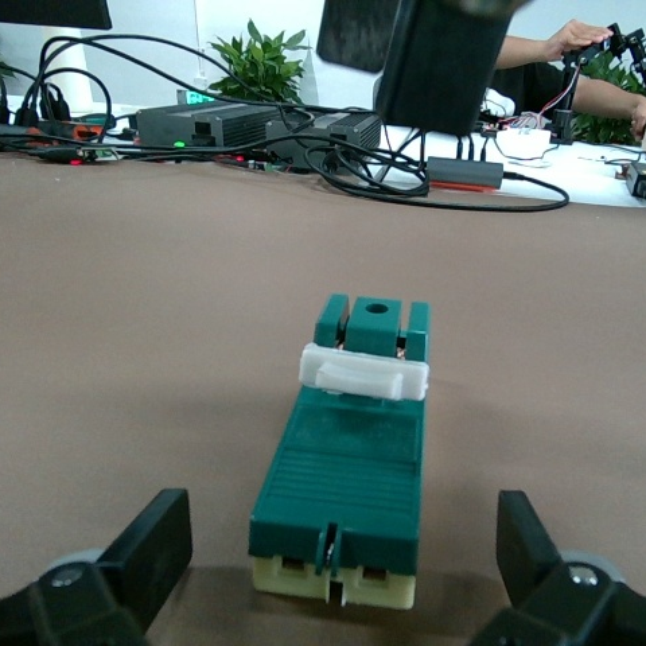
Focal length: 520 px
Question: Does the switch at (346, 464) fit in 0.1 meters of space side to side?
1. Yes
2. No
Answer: 1. Yes

